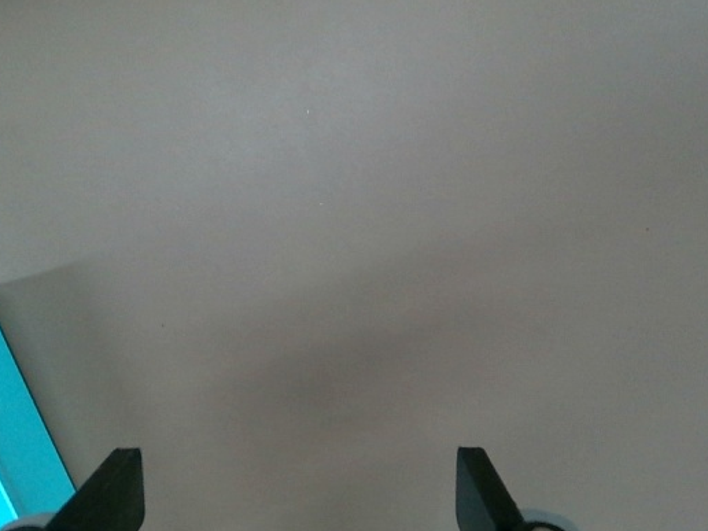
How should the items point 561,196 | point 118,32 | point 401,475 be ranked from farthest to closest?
point 401,475 > point 561,196 > point 118,32

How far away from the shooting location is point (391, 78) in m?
0.529

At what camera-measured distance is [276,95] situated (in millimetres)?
525

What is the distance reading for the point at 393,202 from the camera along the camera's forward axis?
0.550 metres

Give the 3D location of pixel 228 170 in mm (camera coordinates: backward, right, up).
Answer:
(-534, -128, 96)

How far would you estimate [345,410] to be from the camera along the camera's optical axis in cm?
58.6

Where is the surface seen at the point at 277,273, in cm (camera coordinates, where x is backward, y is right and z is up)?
(-55.6, -8.0, -0.8)

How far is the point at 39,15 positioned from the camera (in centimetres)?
49.8

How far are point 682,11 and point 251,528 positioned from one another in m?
0.715

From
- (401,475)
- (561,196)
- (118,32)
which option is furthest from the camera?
(401,475)

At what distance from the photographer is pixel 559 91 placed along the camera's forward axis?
0.541 metres

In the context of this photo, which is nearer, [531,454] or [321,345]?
[321,345]

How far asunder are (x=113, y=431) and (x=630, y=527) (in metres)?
0.601

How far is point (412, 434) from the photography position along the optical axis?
1.953ft

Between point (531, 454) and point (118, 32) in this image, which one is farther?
point (531, 454)

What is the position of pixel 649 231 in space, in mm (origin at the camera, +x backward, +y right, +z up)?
(-572, 314, 37)

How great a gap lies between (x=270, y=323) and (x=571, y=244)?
32.9cm

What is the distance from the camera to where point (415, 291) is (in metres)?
0.568

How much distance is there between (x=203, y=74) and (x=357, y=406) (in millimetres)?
382

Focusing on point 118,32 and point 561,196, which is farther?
point 561,196

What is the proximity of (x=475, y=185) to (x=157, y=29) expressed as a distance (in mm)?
354

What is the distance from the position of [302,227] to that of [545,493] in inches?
16.19

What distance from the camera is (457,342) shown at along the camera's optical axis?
58.0cm
